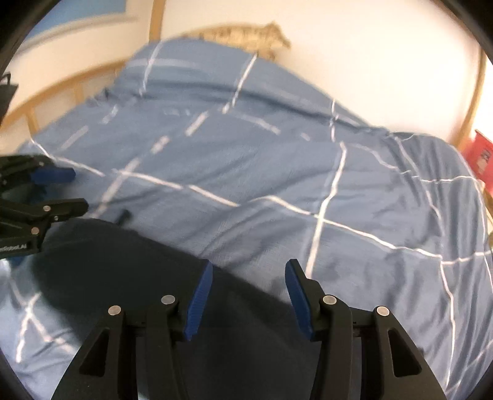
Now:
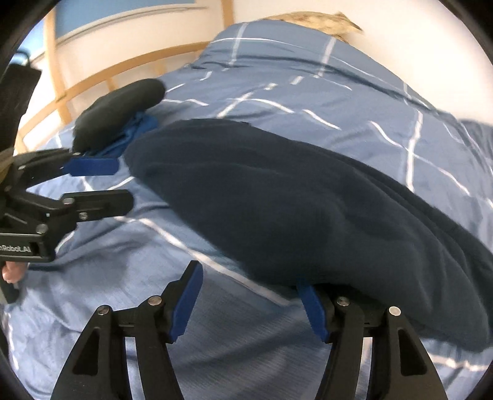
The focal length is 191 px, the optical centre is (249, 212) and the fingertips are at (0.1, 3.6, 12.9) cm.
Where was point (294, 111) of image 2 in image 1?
[182, 187]
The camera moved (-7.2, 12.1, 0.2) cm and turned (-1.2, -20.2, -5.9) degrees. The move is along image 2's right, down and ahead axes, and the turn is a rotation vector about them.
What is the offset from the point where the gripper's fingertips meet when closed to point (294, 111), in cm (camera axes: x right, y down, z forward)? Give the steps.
In image 1: (182, 187)
Lens distortion: too large to triangulate
Depth by eye ≈ 27.5 cm
Right of the camera ≈ 7.4 cm
Down from the camera ≈ -16.5 cm
From the fingertips = (right, down, depth) − fingertips = (7.4, -16.5, 27.5) − (0.1, 3.6, 12.9) = (7.3, -20.1, 14.6) cm
Between the fingers? no
